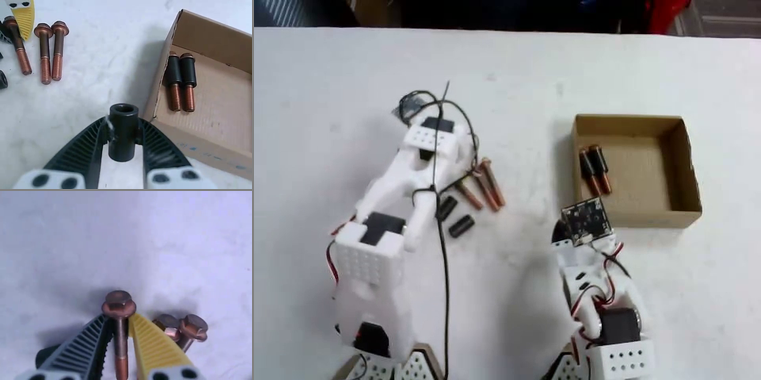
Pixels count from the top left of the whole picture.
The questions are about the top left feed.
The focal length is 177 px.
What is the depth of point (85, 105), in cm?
19.0
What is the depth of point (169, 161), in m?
0.087
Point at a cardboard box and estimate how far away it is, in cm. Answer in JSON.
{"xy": [220, 117], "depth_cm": 21.4}
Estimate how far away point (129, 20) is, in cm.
26.1
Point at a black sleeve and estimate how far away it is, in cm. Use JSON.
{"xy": [123, 136], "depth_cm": 11.9}
